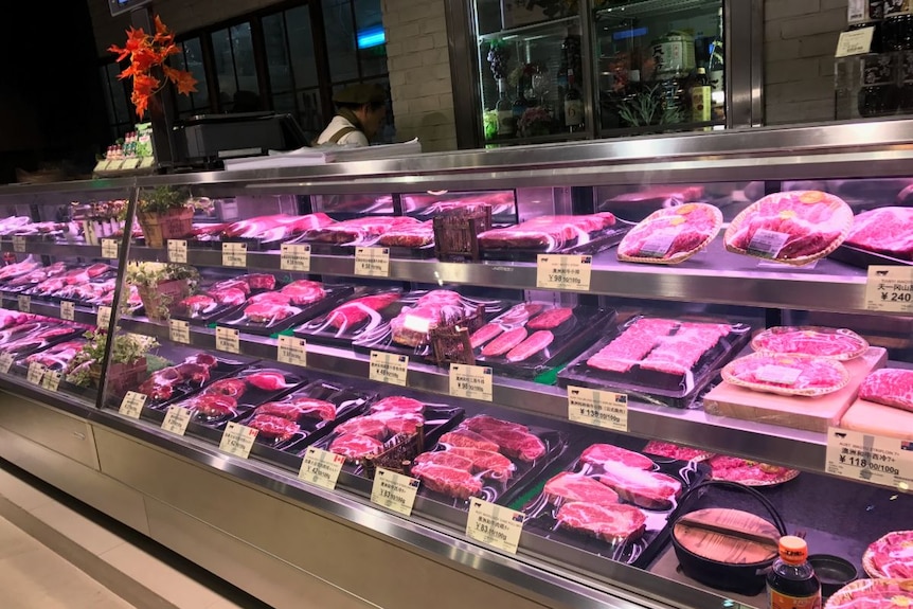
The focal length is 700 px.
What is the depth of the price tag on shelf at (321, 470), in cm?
243.4
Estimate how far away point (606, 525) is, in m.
1.927
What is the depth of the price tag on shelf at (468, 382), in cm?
213.9
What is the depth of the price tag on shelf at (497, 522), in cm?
198.5
